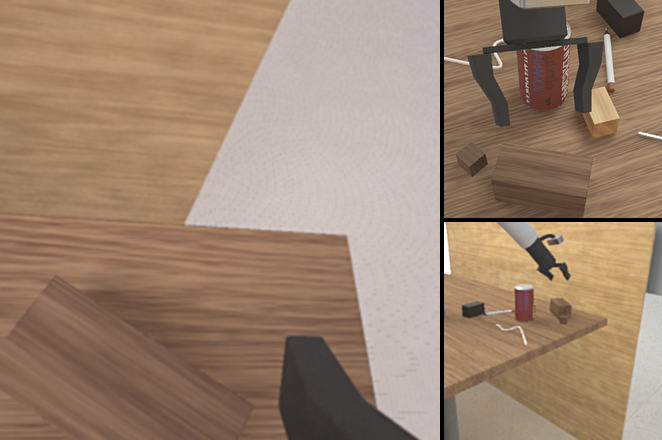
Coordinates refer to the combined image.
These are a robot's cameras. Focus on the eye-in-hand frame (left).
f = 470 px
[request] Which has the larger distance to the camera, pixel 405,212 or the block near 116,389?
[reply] pixel 405,212
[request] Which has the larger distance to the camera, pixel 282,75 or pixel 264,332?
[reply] pixel 282,75
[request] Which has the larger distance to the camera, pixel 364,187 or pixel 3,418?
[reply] pixel 364,187
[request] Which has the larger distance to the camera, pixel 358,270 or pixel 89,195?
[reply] pixel 358,270
